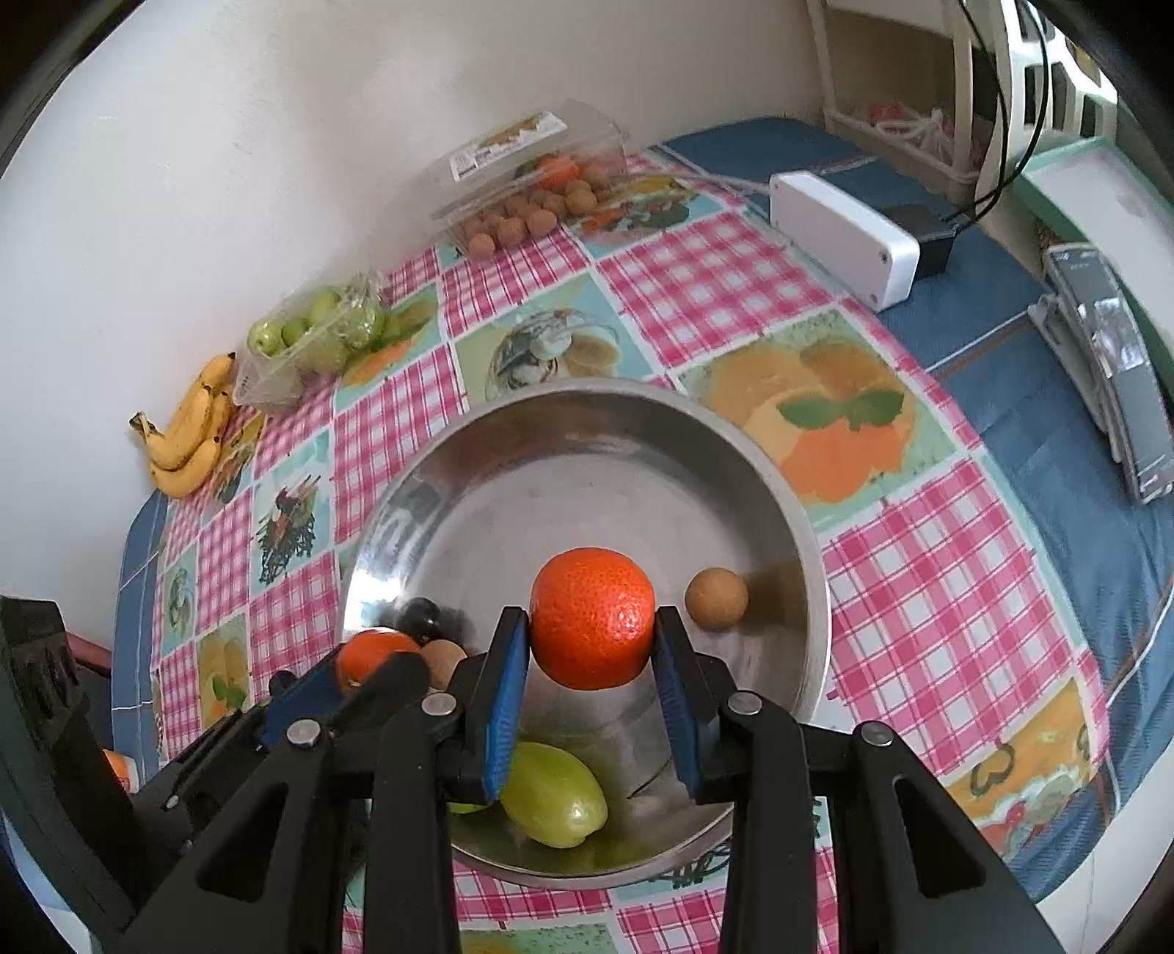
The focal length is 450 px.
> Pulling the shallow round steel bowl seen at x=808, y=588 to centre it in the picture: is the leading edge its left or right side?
left
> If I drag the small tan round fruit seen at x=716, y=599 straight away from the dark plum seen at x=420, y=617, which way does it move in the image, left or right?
right
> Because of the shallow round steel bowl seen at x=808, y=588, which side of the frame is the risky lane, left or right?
right
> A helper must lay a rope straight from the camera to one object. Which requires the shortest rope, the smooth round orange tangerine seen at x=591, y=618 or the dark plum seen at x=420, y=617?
the smooth round orange tangerine
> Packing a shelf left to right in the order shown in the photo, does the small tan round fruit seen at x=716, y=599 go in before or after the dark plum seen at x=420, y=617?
after
